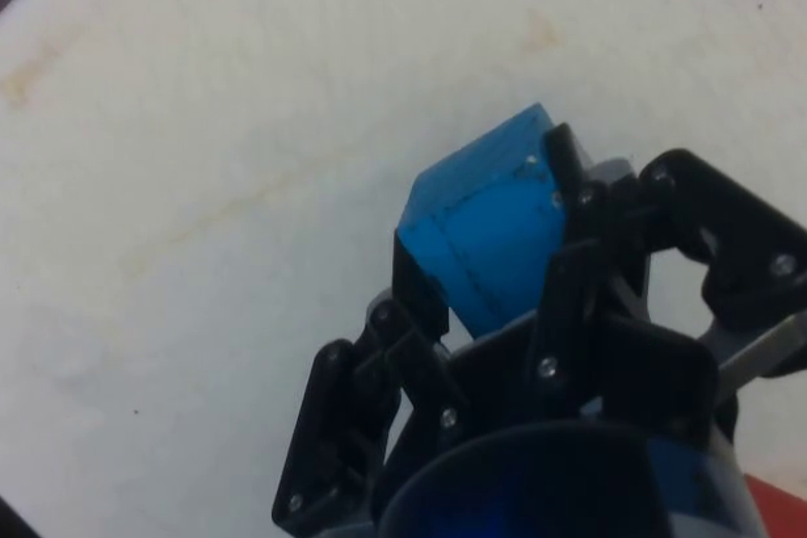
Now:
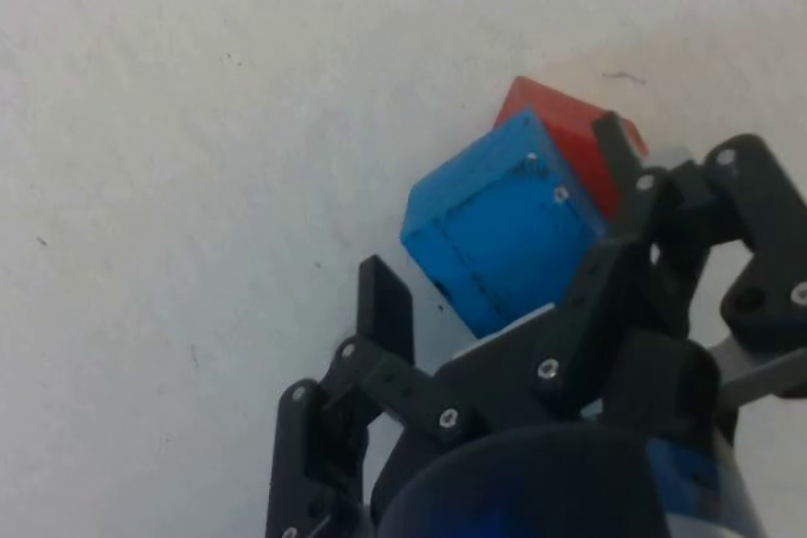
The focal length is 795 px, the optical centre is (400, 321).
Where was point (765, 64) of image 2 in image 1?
out of view
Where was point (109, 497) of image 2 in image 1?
out of view
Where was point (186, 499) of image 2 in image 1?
out of view
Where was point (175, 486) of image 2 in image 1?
out of view
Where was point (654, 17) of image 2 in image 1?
out of view
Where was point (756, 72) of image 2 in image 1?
out of view
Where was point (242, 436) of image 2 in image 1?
out of view
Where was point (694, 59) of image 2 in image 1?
out of view
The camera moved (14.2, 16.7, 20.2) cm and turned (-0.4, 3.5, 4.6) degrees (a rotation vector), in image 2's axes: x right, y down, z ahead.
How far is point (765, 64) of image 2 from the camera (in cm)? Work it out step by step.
Match in image 1: out of view, so can't triangulate
Depth by eye ~ 29.6 cm
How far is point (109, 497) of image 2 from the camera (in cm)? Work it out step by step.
Match in image 1: out of view, so can't triangulate
Depth by eye ~ 43.7 cm
